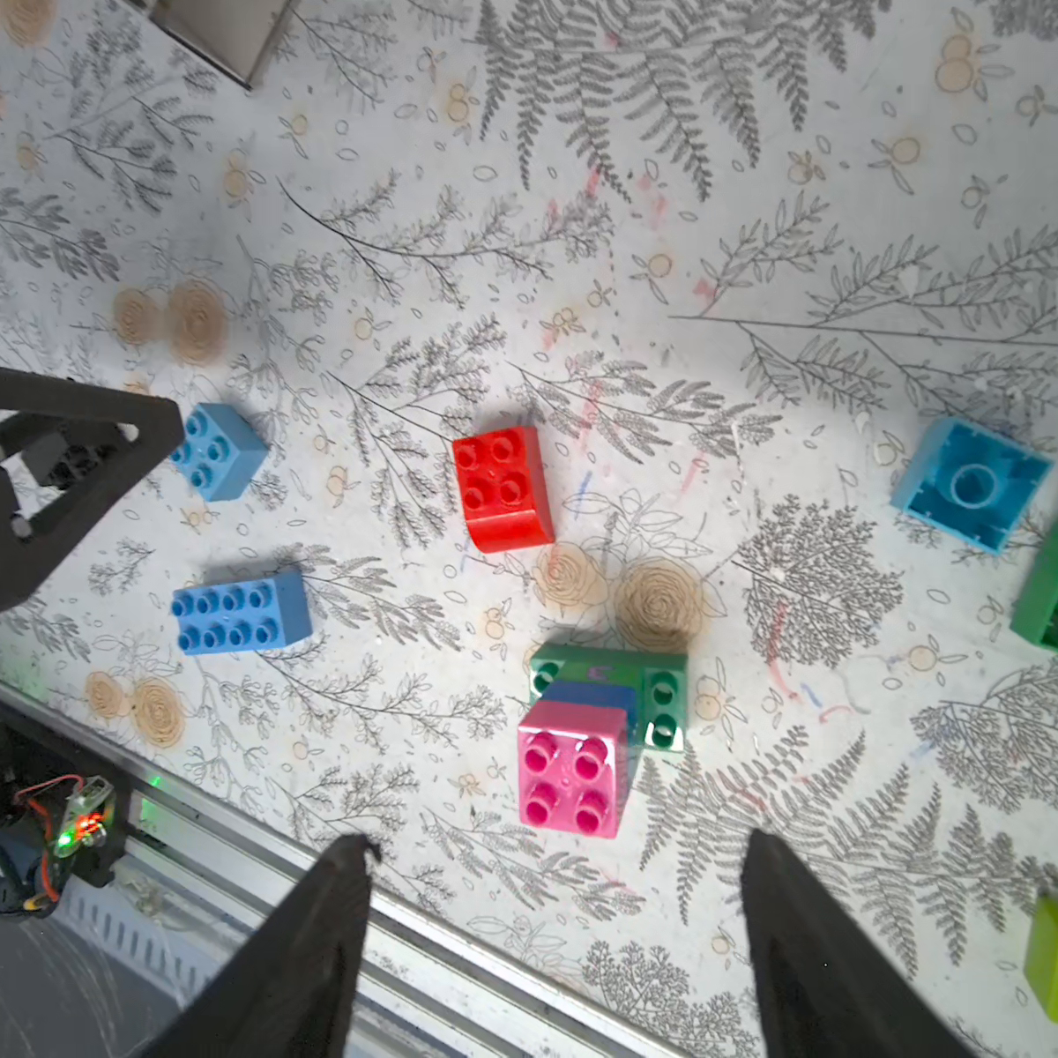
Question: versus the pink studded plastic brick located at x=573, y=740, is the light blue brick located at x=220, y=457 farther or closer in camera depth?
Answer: Farther

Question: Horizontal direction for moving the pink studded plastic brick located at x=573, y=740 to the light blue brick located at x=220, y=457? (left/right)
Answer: Left

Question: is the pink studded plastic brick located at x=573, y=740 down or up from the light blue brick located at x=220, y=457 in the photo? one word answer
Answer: Down

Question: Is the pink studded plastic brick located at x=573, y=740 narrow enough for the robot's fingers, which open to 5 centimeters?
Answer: Yes

